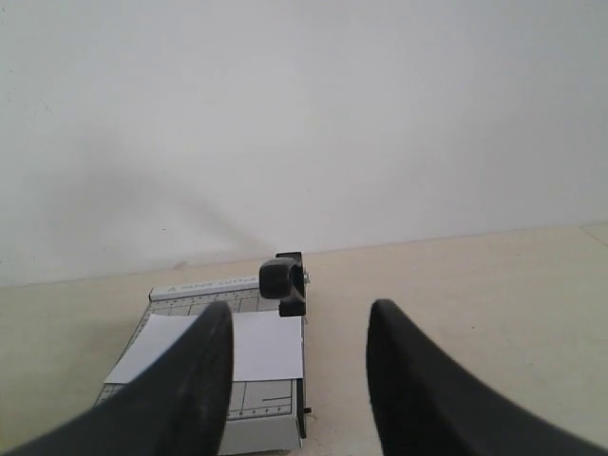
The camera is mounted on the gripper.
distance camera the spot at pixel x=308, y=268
67.6 centimeters.
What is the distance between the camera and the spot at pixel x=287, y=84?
61.0 centimeters.
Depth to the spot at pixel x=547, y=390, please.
40.6 centimeters.
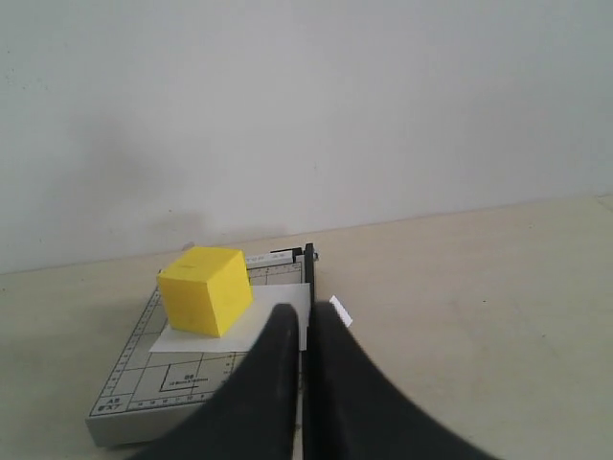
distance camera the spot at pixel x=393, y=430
6.6 centimeters.
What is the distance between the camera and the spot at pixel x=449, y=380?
40.4 centimeters.
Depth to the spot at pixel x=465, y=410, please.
37.3 centimeters.
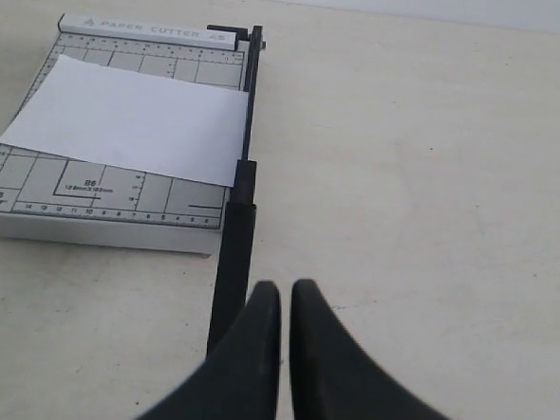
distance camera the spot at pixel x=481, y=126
46.8 centimeters.
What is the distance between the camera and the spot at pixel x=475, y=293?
36.0 centimeters.
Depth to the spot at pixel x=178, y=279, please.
34.6 centimeters.
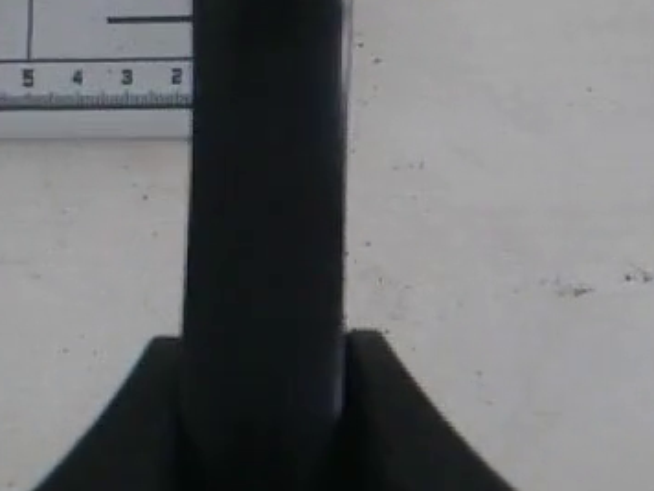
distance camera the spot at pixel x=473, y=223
20.8 centimeters.
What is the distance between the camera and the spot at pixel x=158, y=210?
21.0 centimeters.
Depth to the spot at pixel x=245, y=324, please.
8.6 centimeters.
